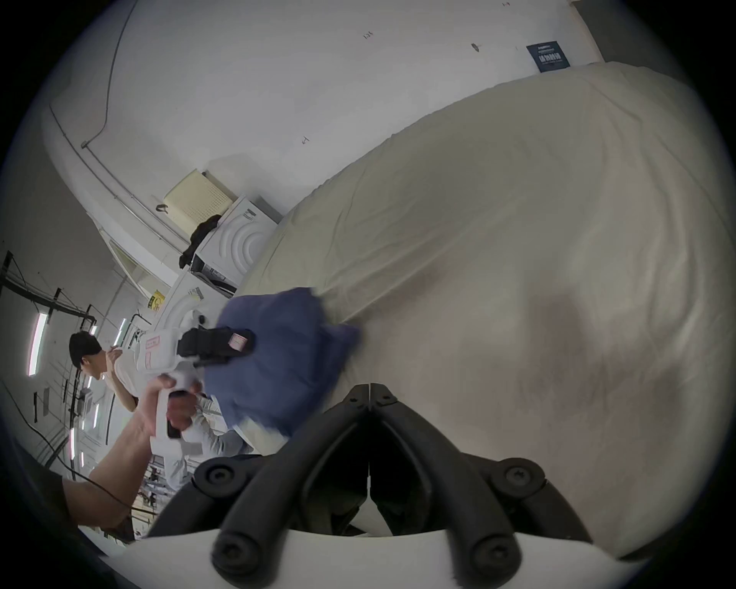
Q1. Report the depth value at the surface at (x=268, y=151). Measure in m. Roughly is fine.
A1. 1.09 meters or so.

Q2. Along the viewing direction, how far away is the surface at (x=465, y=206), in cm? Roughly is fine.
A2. Approximately 23 centimeters.

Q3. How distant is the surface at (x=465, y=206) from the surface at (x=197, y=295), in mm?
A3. roughly 1316 millimeters

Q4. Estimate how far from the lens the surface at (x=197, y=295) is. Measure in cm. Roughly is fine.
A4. Roughly 98 centimeters from the viewpoint.

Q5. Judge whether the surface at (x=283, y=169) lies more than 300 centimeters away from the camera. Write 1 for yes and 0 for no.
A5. 0

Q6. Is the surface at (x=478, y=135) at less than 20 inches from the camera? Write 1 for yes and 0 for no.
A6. 1

